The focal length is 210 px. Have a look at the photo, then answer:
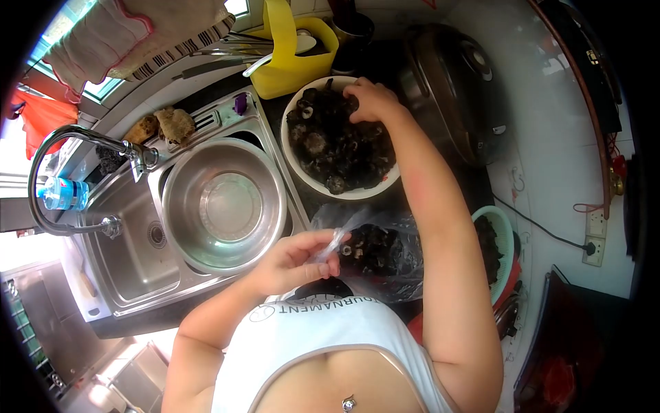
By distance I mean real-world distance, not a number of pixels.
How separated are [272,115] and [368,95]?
254 millimetres

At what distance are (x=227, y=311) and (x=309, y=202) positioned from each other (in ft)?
0.979

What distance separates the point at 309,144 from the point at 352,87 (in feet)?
0.472

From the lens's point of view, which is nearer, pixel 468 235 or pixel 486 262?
pixel 468 235

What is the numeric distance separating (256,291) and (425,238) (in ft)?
0.769

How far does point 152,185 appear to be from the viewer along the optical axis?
17.15 inches

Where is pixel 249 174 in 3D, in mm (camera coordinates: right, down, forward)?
(-181, -90, 539)

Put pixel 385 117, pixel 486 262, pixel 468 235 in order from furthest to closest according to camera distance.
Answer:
pixel 486 262 → pixel 385 117 → pixel 468 235

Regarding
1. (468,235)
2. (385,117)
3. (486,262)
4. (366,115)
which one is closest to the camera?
(468,235)

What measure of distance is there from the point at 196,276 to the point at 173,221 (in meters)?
0.151

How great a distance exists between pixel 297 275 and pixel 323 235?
0.054 metres

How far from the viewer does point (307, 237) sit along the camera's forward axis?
0.798ft

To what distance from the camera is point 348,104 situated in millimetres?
399

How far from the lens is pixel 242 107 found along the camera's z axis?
1.445 feet

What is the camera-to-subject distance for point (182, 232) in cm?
46.4

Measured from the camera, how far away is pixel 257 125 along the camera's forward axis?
0.470m

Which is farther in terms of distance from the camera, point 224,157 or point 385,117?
point 224,157

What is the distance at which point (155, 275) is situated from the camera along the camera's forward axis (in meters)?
0.591

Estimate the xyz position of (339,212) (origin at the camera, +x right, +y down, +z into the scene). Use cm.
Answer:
(4.5, 0.8, 43.2)

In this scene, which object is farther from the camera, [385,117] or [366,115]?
[366,115]

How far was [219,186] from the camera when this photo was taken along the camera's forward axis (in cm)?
54.2

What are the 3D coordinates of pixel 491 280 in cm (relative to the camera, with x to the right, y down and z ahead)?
(48.0, 20.1, 41.0)

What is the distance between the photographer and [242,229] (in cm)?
54.9
